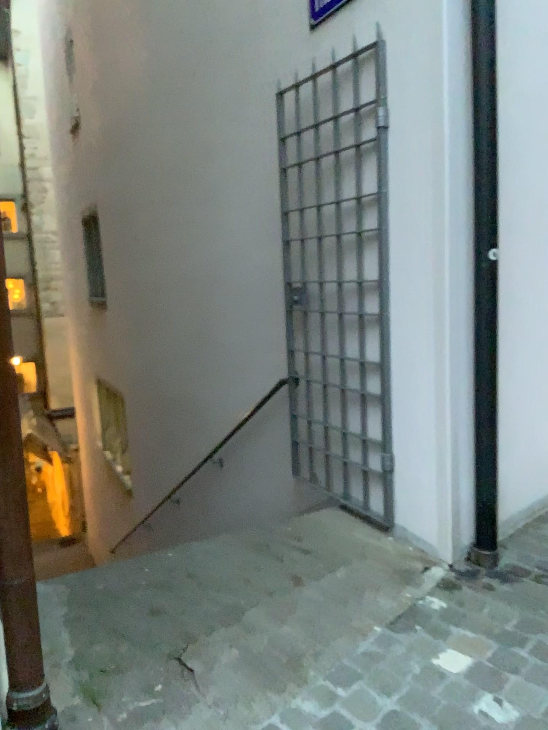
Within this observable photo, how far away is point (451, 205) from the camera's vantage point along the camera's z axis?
228 centimetres

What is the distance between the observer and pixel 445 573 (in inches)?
95.5

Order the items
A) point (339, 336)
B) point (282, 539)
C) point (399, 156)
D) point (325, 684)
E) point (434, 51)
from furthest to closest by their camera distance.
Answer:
point (339, 336) > point (282, 539) > point (399, 156) > point (434, 51) > point (325, 684)

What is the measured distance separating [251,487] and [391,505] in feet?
5.91

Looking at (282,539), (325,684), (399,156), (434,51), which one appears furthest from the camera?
(282,539)

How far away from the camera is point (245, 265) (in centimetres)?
418

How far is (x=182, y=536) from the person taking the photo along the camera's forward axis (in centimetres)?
458

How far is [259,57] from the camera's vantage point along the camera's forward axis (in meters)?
3.69

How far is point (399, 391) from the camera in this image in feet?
8.81

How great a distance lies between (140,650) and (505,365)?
1780 millimetres

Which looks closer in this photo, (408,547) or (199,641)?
(199,641)

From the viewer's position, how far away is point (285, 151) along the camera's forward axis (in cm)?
341

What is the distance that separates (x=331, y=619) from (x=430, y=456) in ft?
2.53

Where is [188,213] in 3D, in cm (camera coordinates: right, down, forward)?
(-68, -115, 493)

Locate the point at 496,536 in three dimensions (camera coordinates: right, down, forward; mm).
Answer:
(962, 770, 2631)

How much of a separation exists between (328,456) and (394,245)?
1.26 metres

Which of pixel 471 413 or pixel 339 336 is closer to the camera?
pixel 471 413

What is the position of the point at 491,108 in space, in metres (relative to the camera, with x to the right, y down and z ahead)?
(0.80, -0.91, 2.25)

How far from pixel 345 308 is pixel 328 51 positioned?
123 centimetres

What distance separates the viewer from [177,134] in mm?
4926

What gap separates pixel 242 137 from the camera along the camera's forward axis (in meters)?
4.02

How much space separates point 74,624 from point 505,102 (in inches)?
104
